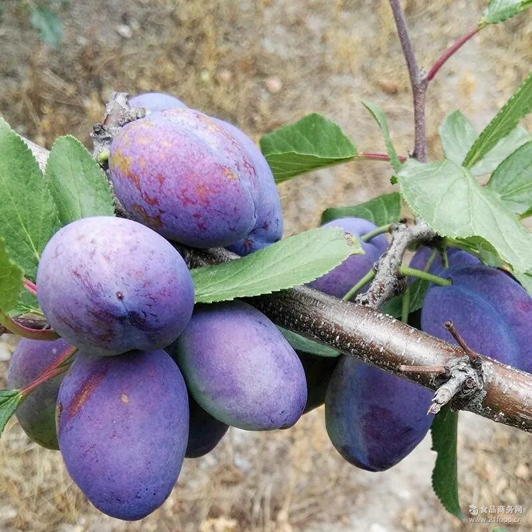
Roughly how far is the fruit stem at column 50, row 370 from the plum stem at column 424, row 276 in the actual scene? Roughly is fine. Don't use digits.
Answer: thirteen centimetres
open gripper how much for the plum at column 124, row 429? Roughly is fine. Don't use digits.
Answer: four centimetres
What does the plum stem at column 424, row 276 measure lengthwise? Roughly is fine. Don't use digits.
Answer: two centimetres
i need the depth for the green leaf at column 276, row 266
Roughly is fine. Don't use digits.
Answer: twenty-six centimetres
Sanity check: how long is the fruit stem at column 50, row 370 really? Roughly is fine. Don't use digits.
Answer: two centimetres
